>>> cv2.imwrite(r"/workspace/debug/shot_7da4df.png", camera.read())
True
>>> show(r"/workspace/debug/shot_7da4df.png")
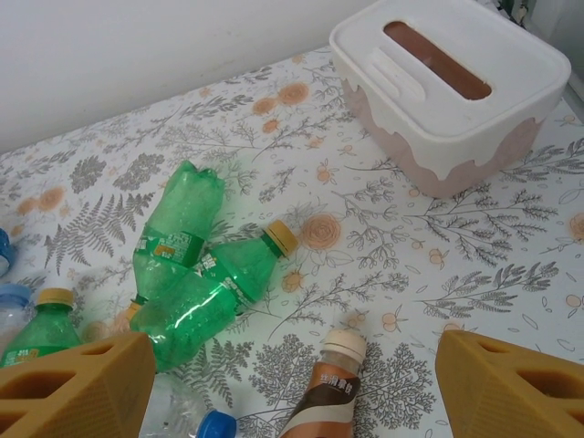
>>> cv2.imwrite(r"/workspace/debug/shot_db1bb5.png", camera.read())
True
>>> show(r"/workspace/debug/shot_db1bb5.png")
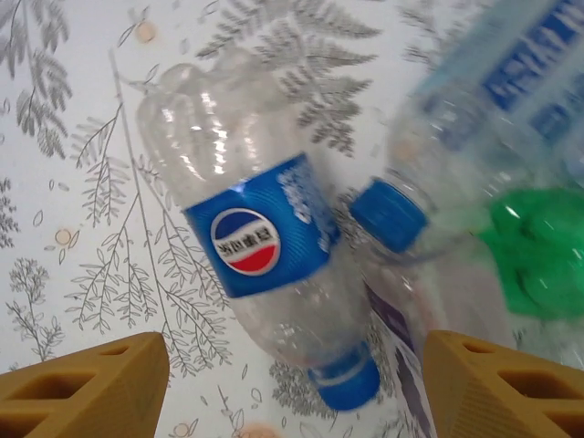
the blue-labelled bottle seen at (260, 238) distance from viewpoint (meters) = 0.130
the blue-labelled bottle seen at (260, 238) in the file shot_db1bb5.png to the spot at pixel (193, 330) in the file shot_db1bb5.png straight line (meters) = 0.087
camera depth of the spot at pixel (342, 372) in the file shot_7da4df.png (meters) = 0.253
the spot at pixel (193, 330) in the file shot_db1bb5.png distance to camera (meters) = 0.187
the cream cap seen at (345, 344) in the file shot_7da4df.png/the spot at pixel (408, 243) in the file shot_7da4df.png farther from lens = spot at pixel (408, 243) in the file shot_7da4df.png
